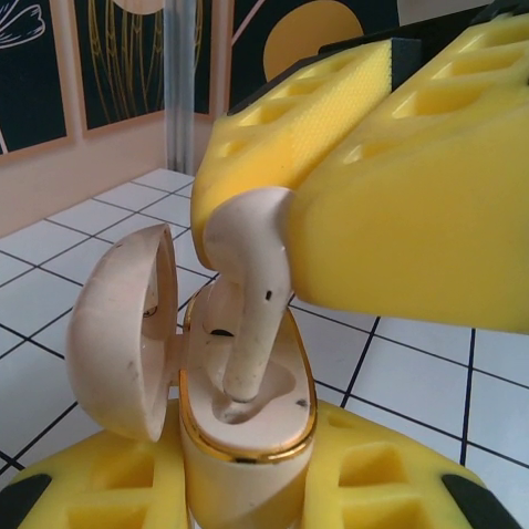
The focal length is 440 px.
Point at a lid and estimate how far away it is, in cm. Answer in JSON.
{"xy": [120, 356], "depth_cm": 5.8}
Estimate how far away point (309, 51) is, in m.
0.725
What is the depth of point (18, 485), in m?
0.062
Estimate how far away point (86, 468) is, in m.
0.065
